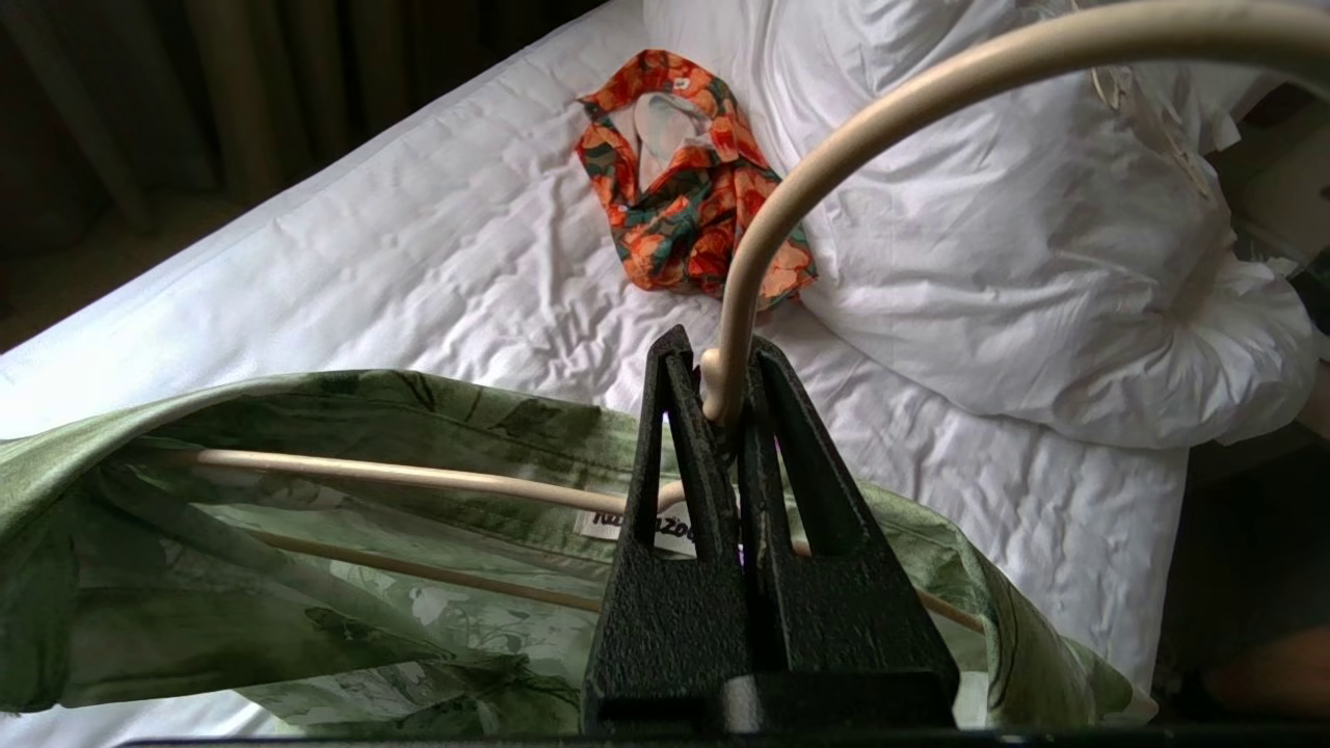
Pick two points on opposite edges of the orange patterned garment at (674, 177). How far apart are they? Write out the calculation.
Real span: about 22.0 cm
Endpoints: (607, 215), (752, 135)
Span in pixels = sqrt((752 - 607)^2 + (215 - 135)^2) = 166 px
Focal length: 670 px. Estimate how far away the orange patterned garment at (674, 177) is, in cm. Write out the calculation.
Depth = focal length * real span / span in pixels = 670 * 22.0 / 166 = 88.8 cm
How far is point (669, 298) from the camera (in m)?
0.863
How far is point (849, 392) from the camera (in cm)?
85.6
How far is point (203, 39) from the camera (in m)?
1.229
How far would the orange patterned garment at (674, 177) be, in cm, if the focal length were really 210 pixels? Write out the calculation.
Depth = focal length * real span / span in pixels = 210 * 22.0 / 166 = 27.8 cm
